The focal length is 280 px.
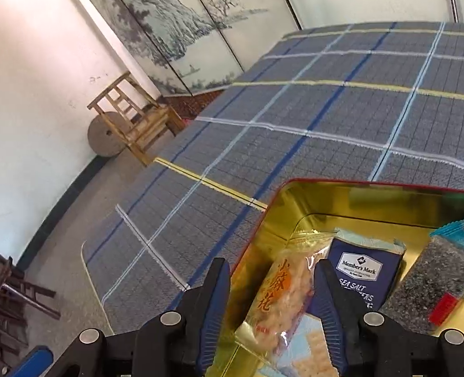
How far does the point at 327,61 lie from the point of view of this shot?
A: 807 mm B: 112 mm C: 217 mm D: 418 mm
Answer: D
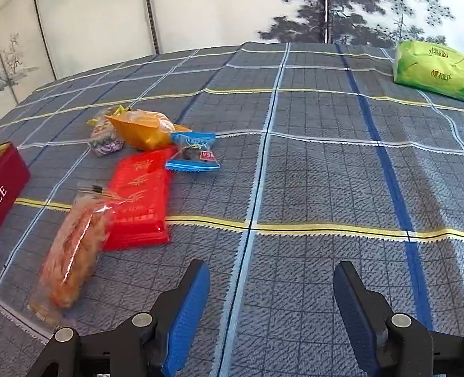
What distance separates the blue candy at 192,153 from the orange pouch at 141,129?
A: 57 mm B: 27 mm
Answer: A
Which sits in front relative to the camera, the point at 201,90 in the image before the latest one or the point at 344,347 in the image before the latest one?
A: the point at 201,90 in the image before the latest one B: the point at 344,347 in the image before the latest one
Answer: B
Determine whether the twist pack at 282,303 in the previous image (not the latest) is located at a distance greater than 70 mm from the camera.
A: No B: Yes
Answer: B
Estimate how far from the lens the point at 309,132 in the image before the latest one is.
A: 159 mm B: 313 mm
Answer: B
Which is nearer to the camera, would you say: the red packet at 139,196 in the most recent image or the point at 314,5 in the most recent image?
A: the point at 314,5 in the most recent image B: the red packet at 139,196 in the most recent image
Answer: B
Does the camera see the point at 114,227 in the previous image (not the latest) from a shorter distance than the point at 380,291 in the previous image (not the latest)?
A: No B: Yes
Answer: A
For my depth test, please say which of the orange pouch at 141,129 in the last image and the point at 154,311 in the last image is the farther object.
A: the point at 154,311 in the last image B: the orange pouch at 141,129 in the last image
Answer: B
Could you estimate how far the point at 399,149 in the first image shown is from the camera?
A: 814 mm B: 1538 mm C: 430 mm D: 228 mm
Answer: D
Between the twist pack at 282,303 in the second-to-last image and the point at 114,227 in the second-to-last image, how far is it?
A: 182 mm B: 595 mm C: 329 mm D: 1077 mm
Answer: C
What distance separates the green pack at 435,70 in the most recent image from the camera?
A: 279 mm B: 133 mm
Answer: A
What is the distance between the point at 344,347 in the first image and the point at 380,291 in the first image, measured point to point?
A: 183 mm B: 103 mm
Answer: B
